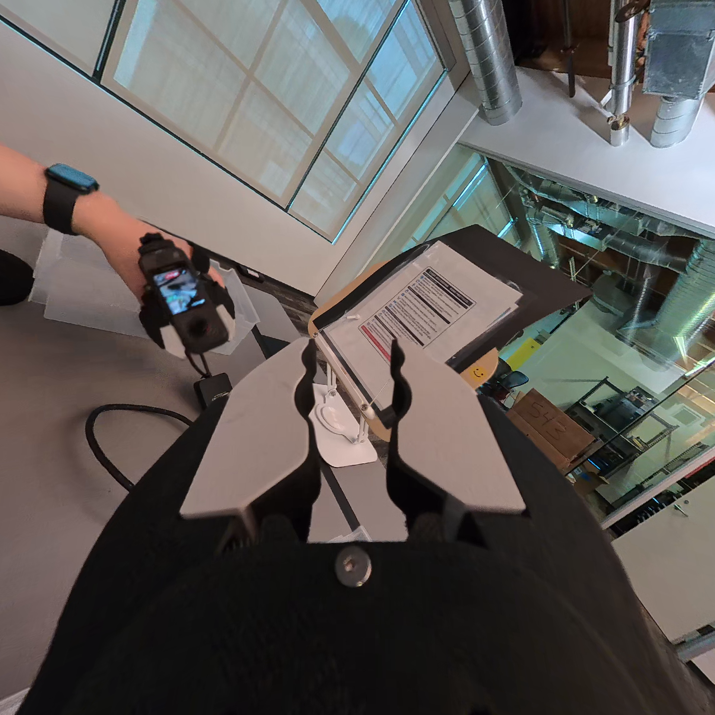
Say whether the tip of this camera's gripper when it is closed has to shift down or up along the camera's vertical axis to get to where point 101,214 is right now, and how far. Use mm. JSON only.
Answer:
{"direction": "up", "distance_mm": 140}

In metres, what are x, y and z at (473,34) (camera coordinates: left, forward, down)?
(-0.882, 2.274, -2.447)

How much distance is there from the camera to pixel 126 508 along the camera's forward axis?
0.206ft

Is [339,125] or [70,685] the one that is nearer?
[70,685]

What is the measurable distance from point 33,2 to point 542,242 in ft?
19.337

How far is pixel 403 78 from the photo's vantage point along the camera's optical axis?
291.5 centimetres

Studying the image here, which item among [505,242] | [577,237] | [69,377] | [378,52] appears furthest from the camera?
[577,237]

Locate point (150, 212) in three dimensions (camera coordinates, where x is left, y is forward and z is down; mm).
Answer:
(1724, 2495, -1206)

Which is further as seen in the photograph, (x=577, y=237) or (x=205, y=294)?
(x=577, y=237)

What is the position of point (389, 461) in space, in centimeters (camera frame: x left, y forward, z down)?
(-0.8, 7.5, 2.6)

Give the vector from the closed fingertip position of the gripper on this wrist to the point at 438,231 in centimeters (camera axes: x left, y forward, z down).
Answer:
(-122.2, 435.5, -188.9)

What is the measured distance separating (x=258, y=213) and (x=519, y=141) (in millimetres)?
2561

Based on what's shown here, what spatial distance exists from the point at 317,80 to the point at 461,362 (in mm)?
3213

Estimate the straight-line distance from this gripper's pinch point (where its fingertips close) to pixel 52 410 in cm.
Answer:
38.6

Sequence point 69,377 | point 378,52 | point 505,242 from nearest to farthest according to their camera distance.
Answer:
point 69,377, point 505,242, point 378,52

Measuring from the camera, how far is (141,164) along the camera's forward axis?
2.281 metres

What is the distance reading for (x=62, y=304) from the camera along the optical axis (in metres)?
0.404

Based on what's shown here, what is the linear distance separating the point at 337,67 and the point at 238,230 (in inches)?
64.83

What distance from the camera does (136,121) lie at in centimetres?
211.7

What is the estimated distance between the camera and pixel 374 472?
0.609m

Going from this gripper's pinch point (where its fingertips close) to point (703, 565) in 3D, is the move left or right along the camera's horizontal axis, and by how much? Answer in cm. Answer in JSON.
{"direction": "right", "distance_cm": 316.3}

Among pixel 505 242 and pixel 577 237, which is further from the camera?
pixel 577 237

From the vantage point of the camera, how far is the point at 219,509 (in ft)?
0.205

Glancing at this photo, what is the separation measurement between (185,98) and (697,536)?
5.864m

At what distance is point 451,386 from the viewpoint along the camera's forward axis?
0.317ft

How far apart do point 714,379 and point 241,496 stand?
6873 mm

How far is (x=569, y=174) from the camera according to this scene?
2.490m
